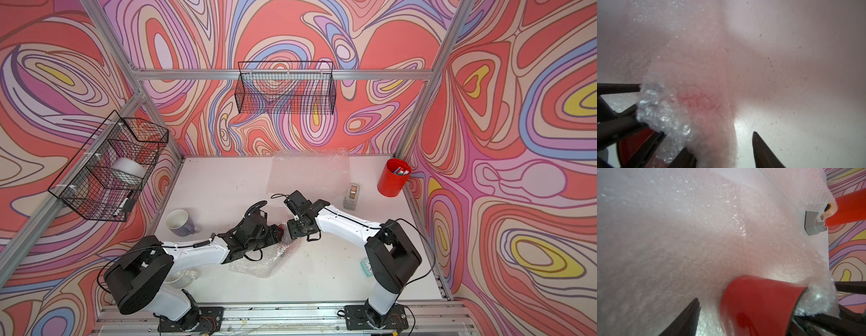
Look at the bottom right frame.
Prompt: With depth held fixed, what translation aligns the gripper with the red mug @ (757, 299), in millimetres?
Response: right 24; up 10

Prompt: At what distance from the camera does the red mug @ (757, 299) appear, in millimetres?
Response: 88

